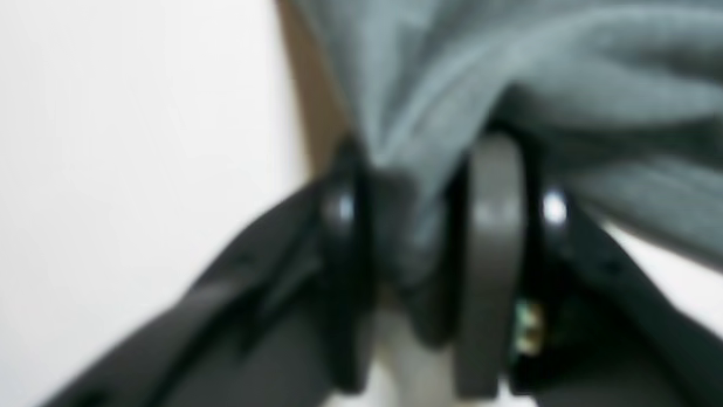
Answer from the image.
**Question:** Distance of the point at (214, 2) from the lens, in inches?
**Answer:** roughly 4.7 inches

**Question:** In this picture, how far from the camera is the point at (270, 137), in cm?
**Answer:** roughly 11.9 centimeters

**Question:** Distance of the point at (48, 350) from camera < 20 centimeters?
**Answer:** yes

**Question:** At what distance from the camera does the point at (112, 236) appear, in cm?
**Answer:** roughly 12.1 centimeters

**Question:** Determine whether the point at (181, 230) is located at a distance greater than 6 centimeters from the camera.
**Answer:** yes

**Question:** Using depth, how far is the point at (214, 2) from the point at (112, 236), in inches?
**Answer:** roughly 1.8 inches

